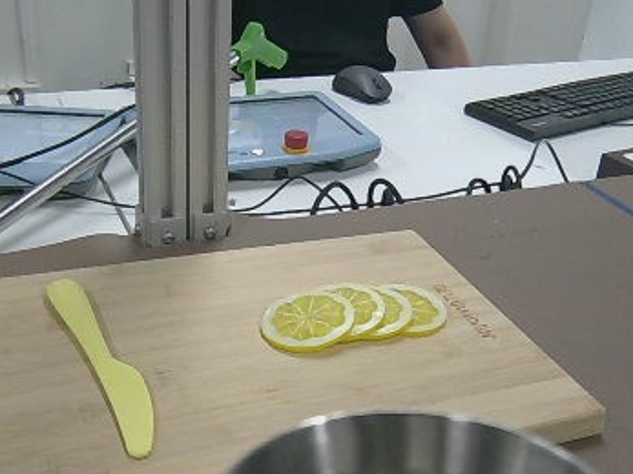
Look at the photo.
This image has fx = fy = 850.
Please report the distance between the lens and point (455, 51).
70.7 in
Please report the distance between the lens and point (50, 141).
39.9 in
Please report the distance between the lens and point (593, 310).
23.9 in
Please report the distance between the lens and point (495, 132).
49.2 in
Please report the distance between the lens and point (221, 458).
16.4 in
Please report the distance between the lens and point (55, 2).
94.3 in
